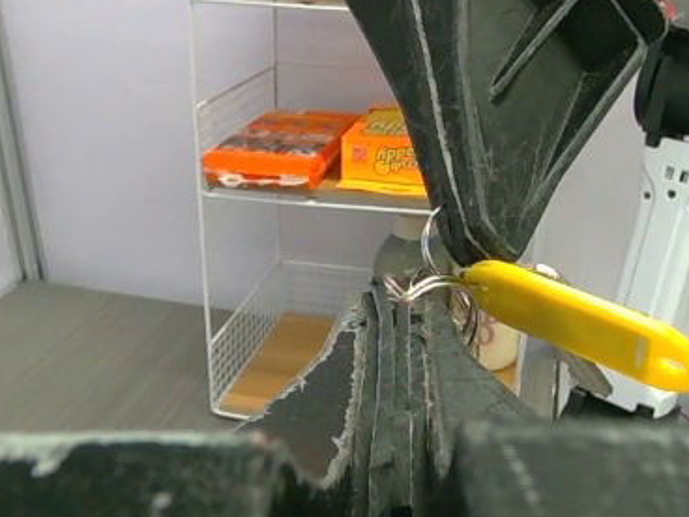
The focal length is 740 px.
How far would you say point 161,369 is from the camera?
32.89 inches

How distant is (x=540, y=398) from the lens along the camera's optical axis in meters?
0.774

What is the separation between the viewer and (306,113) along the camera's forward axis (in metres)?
0.767

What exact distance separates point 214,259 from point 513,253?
0.813 metres

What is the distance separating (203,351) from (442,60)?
74.9 centimetres

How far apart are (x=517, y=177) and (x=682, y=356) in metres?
0.050

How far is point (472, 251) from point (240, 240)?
30.80 inches

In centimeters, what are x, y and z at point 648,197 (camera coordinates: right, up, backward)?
(21.5, 4.3, -50.0)

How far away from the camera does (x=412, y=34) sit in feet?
0.519

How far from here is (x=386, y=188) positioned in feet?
2.039

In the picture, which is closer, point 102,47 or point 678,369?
point 678,369

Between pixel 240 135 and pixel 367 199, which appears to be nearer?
pixel 367 199

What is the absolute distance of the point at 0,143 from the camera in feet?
3.163

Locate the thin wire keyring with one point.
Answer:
(425, 280)

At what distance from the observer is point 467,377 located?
0.097 meters

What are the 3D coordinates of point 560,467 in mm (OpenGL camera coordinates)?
(10, -10, -33)

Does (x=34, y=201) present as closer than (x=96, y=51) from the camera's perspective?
No

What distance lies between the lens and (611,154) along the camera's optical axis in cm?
77.9
